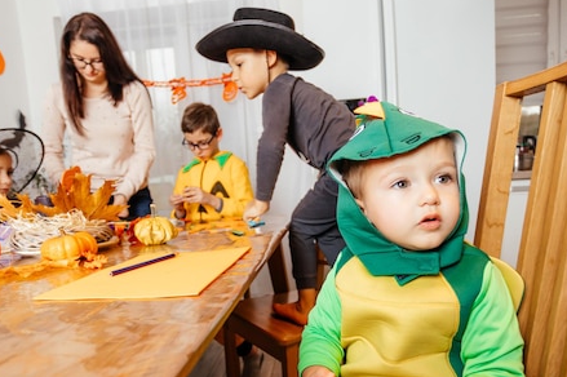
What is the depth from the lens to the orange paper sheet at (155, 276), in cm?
71.5
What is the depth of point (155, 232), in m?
1.180
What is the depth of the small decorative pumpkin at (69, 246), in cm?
92.9
